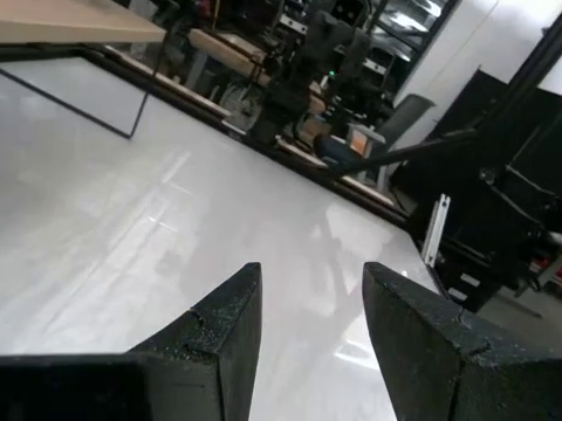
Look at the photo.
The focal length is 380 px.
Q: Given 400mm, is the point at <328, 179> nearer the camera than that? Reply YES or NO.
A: NO.
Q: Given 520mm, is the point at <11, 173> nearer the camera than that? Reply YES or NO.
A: YES.
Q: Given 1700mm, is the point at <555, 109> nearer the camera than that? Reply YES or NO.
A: NO.
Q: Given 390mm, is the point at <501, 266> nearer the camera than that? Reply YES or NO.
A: NO.
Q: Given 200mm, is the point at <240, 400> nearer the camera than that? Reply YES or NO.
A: YES.
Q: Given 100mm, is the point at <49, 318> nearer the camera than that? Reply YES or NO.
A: NO.
